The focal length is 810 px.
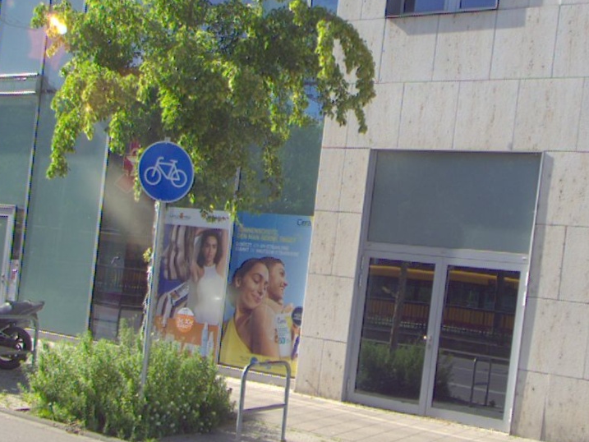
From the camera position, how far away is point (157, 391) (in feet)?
28.0

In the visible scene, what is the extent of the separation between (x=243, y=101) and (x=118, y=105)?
188cm

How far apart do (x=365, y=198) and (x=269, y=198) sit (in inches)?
106

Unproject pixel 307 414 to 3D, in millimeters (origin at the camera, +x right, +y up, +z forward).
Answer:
(171, -2396, 10254)

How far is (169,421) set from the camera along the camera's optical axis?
327 inches

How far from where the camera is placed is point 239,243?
13206mm

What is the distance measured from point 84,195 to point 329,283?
18.4 ft

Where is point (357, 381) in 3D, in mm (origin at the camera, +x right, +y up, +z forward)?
(925, -2262, 11667)

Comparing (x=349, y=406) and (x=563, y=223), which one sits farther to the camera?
(x=349, y=406)

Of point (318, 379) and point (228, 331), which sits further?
point (228, 331)

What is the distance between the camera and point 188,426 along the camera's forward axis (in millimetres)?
8579

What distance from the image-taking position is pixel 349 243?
1182 centimetres

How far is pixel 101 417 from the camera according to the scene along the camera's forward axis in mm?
8530

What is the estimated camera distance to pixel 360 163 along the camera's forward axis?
11899 millimetres

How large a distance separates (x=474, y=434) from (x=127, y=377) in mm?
4394

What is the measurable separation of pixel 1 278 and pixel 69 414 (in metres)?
8.48

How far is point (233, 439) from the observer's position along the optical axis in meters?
8.45

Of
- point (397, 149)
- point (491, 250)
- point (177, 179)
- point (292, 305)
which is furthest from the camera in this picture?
point (292, 305)

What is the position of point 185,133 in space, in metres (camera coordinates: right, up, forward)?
(-1.32, 1.00, 10.03)

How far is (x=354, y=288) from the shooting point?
11.7m

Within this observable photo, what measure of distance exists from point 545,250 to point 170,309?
6.46 meters

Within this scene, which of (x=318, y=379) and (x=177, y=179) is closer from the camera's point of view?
(x=177, y=179)

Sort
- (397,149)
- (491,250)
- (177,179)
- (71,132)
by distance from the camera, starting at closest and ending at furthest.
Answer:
(177,179) < (71,132) < (491,250) < (397,149)
